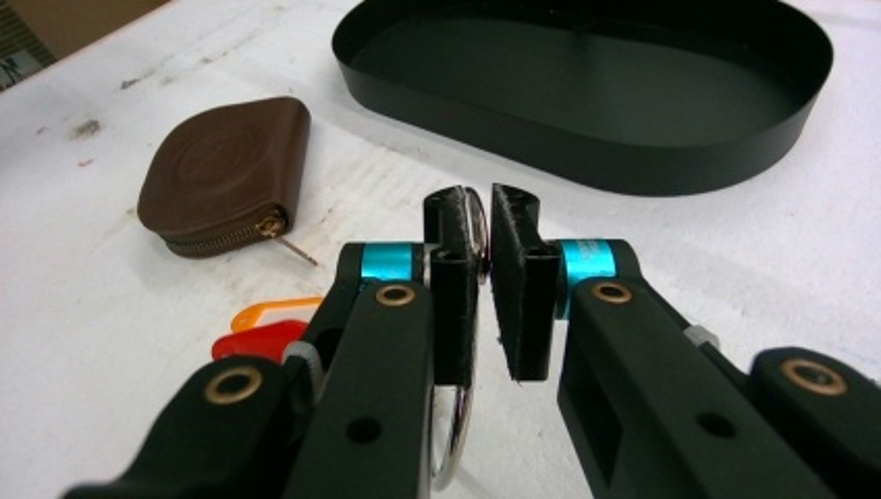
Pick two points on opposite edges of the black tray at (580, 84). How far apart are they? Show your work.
Real size ≈ 25.1 cm
Opposite edges: (356, 98), (815, 98)
Apparent size = 815 − 356 = 459 px
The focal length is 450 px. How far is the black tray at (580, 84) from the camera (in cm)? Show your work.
Distance = focal length × real size ÷ apparent size = 450 × 25.1 ÷ 459 = 24.6 cm
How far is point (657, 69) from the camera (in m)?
0.267
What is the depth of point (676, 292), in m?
0.178
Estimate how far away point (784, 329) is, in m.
0.161
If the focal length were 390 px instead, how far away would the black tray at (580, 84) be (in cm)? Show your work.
Distance = focal length × real size ÷ apparent size = 390 × 25.1 ÷ 459 = 21.3 cm
